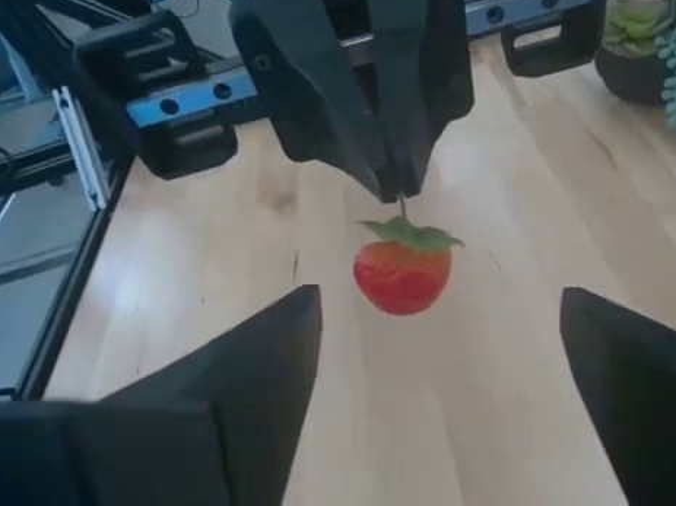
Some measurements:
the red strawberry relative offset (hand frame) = left: 8 millimetres, up: 7 millimetres and forward: 18 millimetres
